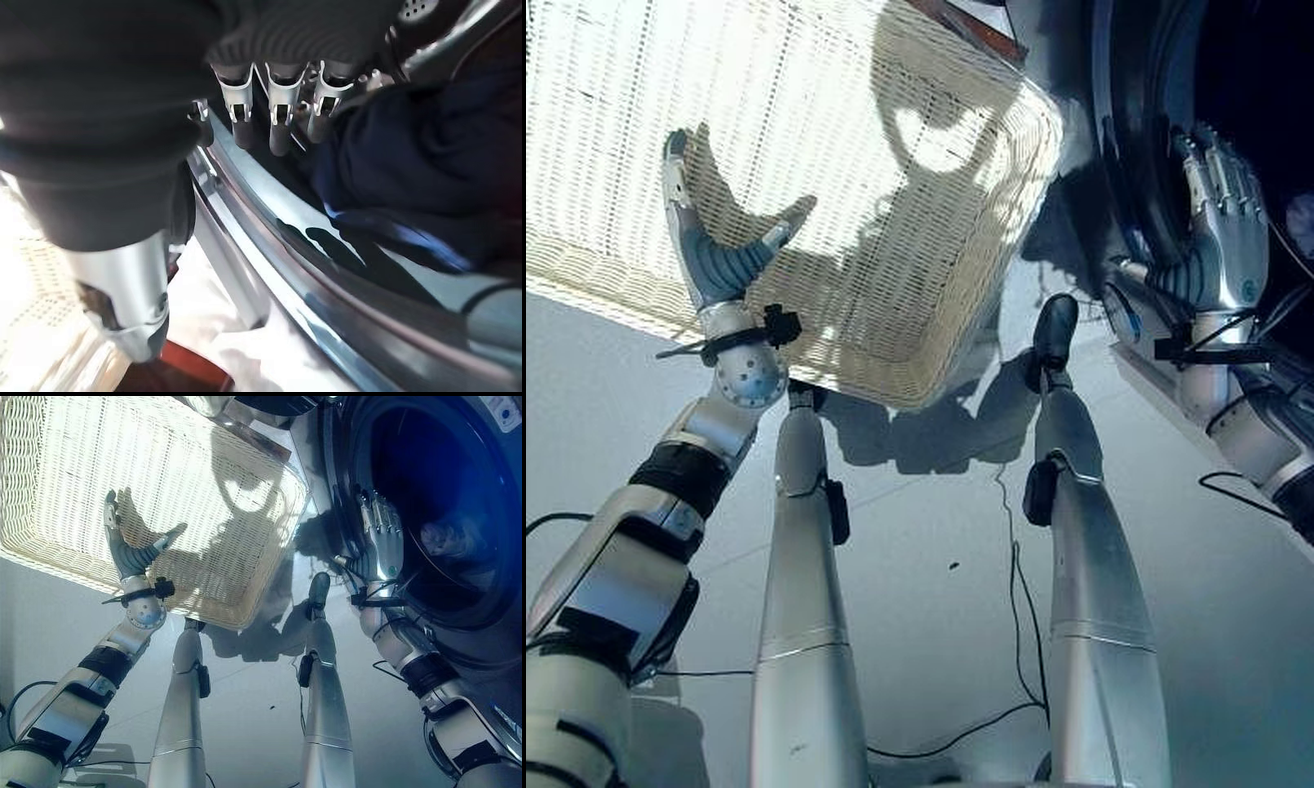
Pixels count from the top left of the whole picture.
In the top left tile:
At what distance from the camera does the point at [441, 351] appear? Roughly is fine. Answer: 4in
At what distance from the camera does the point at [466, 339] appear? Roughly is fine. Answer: 4in
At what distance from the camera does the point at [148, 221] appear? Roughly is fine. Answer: 3in
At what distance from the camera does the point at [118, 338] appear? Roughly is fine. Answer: 3in
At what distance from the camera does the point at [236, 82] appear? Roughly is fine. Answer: 5in
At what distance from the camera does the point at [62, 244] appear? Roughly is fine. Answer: 3in
